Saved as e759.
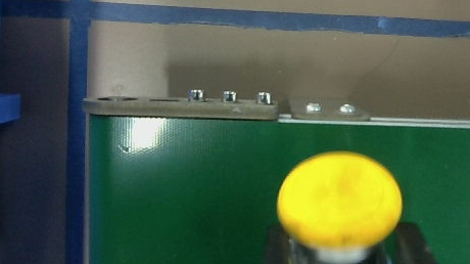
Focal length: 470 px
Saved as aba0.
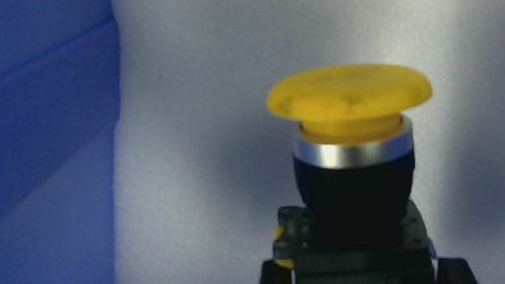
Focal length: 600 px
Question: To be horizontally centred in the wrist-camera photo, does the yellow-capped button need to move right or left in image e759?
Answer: left

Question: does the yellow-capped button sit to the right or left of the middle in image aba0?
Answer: right

